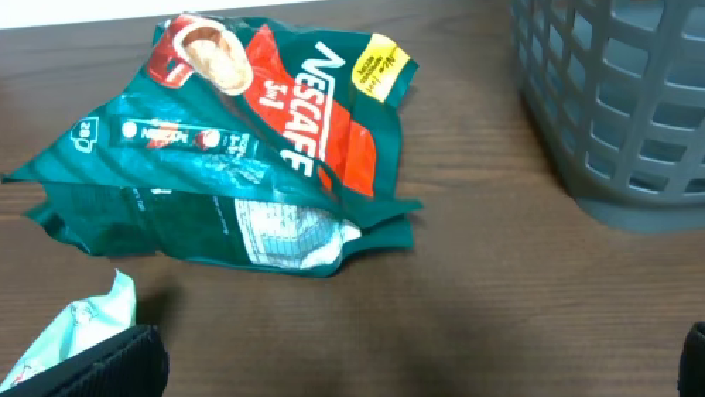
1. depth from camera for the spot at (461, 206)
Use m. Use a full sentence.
The depth of the spot at (461, 206) is 0.308m.
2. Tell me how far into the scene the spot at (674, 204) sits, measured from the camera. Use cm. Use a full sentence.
The distance from the camera to the spot at (674, 204) is 23.5cm.
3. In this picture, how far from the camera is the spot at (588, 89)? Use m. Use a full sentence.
The estimated depth of the spot at (588, 89) from the camera is 0.210m.
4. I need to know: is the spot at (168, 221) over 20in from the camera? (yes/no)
No
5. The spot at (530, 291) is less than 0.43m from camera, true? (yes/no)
Yes
